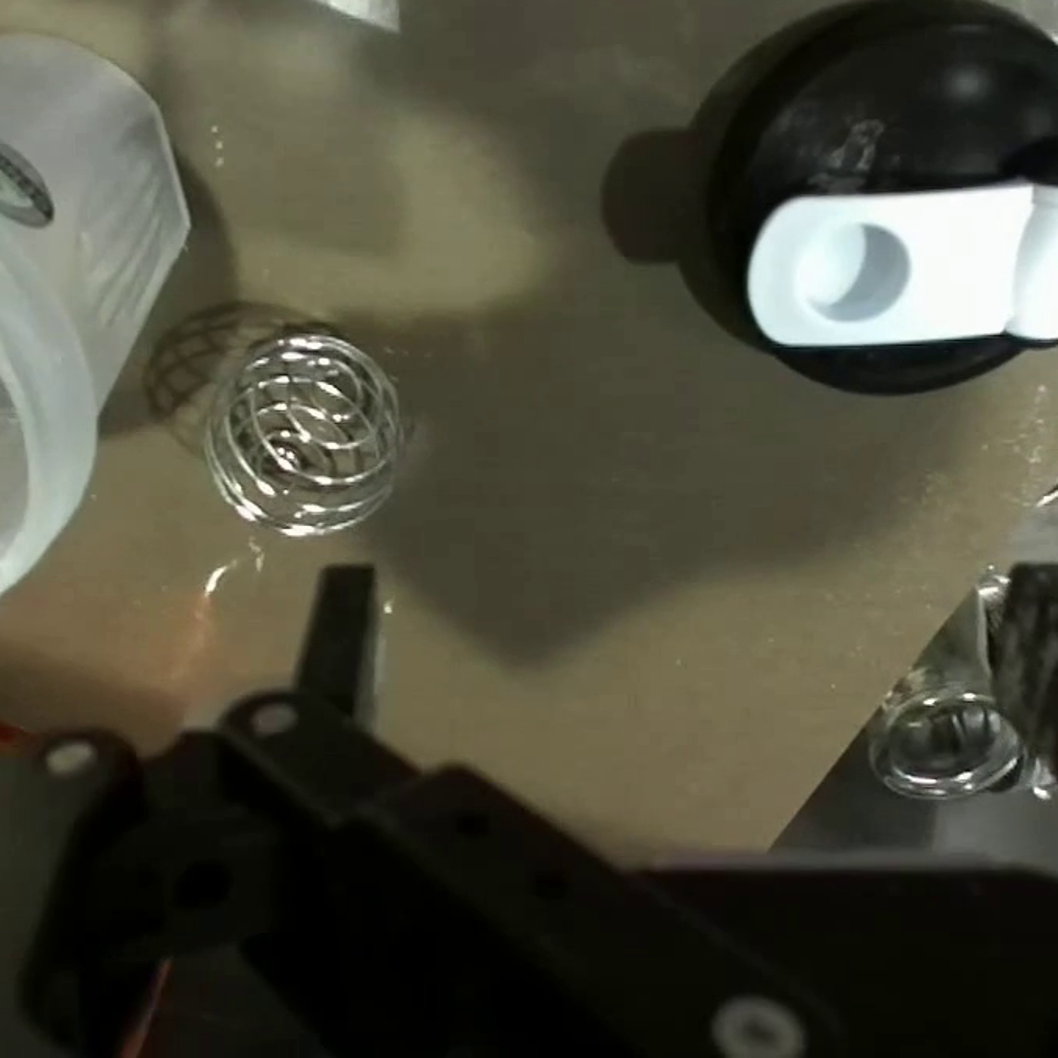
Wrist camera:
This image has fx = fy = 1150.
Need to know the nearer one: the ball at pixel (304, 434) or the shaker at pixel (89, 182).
The shaker, by the look of it.

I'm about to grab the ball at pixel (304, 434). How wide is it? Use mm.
It measures about 55 millimetres.

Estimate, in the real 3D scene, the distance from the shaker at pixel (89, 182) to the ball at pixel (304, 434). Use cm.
~11.6 centimetres

